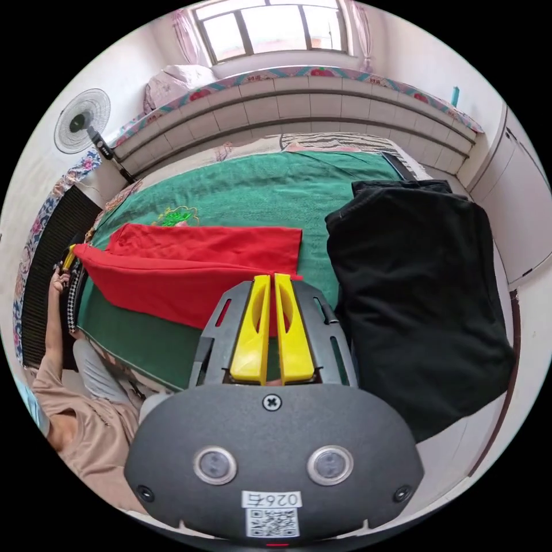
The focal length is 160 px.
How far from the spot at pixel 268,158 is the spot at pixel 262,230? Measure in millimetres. 495
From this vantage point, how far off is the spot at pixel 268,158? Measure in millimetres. 697
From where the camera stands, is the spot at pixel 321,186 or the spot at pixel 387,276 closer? spot at pixel 387,276
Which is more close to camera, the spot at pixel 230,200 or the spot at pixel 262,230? spot at pixel 262,230
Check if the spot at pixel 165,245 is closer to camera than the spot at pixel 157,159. yes
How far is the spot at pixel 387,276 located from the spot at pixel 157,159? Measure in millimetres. 2624
